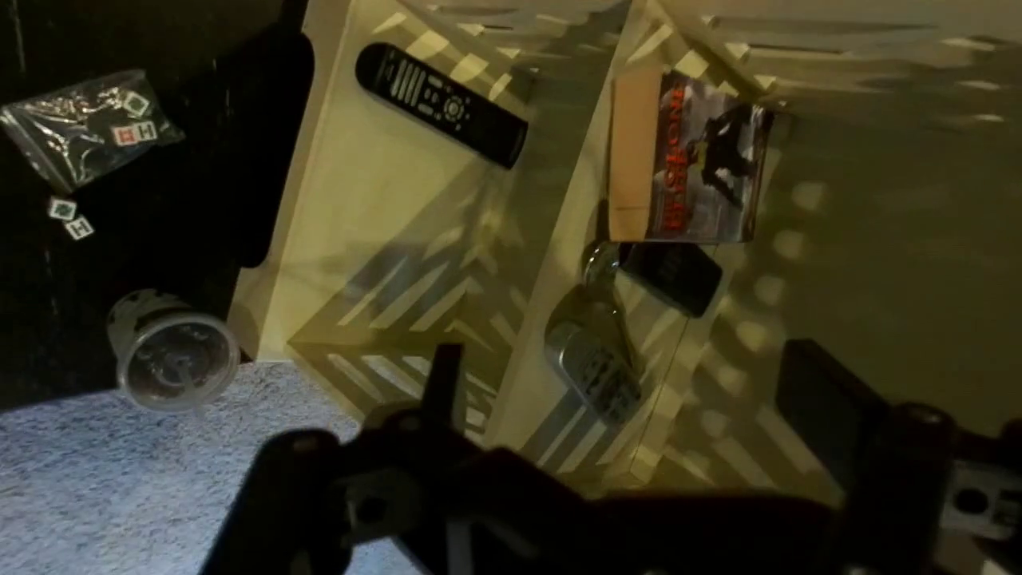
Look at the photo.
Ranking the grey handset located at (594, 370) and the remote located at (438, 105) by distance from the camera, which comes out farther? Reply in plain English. For the grey handset located at (594, 370) versus the remote located at (438, 105), the deeper object is the remote.
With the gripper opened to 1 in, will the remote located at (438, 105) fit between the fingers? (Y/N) N
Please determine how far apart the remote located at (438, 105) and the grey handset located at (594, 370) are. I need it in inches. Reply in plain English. The remote located at (438, 105) and the grey handset located at (594, 370) sit about 13.7 in from each other.
